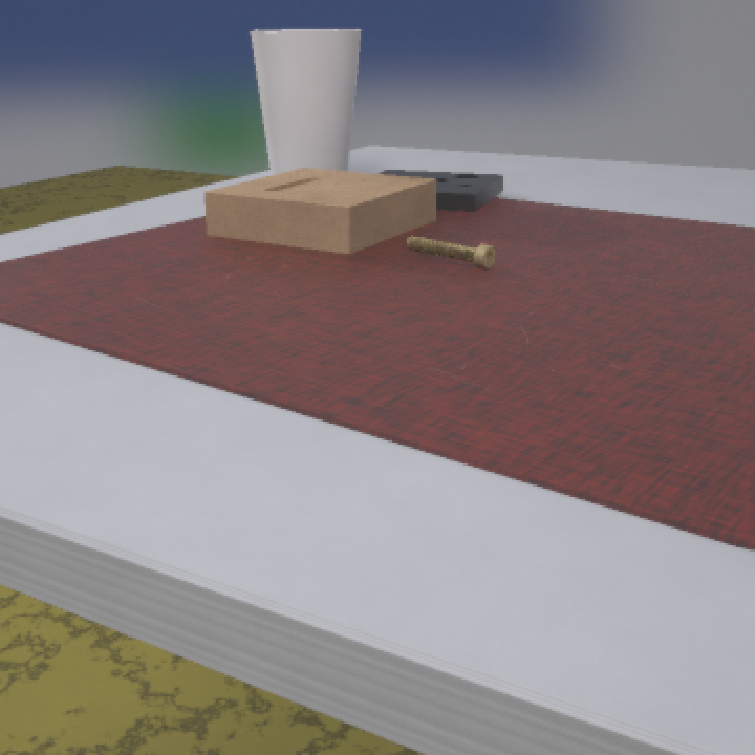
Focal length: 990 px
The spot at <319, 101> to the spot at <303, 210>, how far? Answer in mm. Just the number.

169

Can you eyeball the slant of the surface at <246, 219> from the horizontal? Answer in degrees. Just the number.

90

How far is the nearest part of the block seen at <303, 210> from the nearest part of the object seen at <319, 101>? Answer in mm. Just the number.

39

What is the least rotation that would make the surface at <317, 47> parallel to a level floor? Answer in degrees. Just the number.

84

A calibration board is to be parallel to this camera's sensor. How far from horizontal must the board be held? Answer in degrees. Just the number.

70

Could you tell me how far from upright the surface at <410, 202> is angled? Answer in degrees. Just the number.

0

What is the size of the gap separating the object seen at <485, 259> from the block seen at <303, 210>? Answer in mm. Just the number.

29

